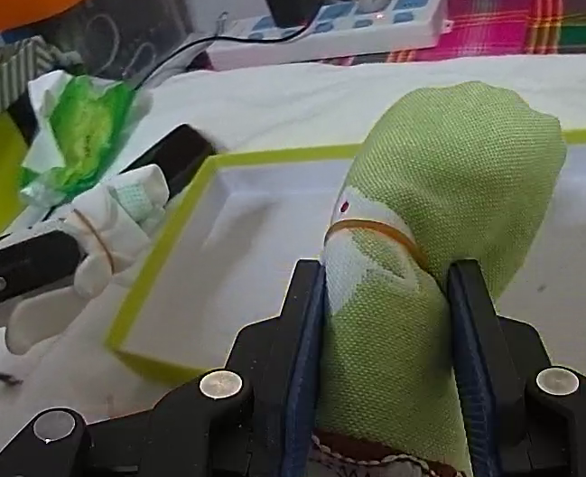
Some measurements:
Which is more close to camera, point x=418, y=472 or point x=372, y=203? Point x=418, y=472
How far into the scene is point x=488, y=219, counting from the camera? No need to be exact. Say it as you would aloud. Twelve centimetres
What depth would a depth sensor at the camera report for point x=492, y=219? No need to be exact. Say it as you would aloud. Twelve centimetres
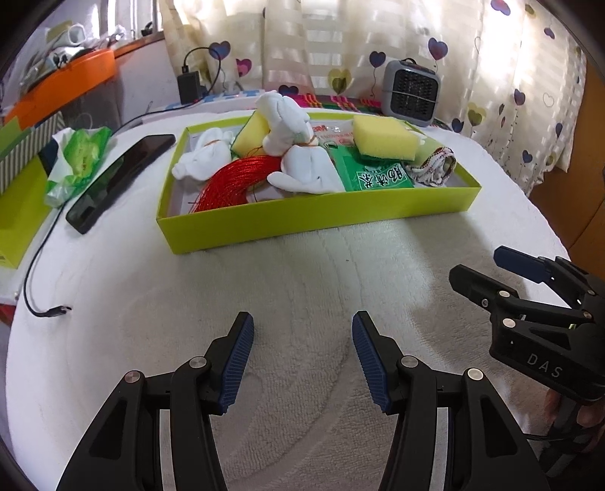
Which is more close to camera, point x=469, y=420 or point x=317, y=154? Point x=469, y=420
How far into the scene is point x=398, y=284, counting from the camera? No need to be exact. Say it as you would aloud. Fifteen centimetres
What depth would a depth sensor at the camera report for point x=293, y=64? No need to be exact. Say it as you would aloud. Thirty-eight centimetres
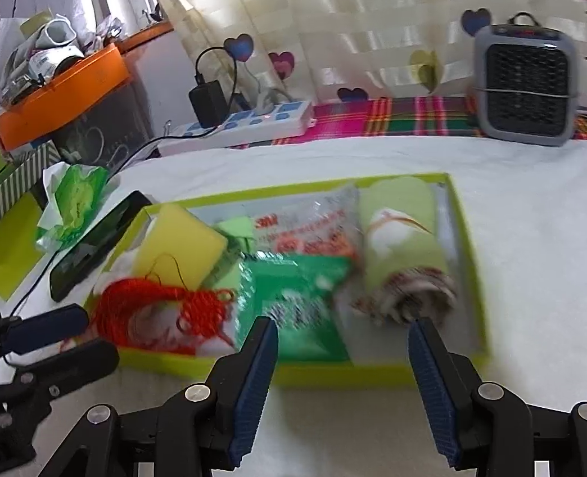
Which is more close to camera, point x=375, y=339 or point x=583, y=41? Point x=375, y=339
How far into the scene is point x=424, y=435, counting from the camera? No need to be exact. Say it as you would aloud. Fourteen centimetres
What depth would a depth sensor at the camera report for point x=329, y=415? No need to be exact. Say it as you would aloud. Seventeen centimetres
